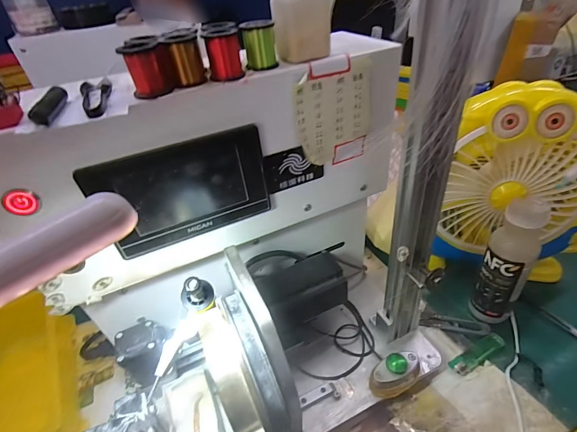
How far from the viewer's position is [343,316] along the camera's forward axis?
0.45m

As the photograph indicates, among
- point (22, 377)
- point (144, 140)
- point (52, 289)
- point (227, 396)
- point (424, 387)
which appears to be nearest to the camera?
point (227, 396)

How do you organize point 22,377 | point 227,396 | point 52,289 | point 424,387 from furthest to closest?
point 22,377 > point 424,387 > point 52,289 > point 227,396

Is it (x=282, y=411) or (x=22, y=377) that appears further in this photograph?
(x=22, y=377)

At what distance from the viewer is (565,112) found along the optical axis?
350mm

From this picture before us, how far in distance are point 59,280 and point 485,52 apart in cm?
131.8

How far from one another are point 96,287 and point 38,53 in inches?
23.52

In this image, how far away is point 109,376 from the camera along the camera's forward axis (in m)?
0.44

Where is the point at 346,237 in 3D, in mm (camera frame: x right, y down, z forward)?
(83, 31, 459)

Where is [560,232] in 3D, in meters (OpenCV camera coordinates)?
(0.360, 0.022, 0.420)

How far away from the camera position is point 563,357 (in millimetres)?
388

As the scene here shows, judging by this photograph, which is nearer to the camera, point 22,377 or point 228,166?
point 228,166

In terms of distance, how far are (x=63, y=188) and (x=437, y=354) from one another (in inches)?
16.39

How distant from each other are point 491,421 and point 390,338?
0.13 metres

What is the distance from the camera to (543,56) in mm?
978

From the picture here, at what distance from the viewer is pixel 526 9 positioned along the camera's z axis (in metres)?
1.03

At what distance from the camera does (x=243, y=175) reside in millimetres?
286

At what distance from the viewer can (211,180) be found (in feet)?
0.91

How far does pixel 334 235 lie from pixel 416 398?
22.1cm

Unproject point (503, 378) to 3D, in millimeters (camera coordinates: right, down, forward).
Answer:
(246, 186, 358)

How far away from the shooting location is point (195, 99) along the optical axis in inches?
9.72

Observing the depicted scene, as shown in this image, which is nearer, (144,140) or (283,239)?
(144,140)

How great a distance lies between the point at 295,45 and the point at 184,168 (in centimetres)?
13.0
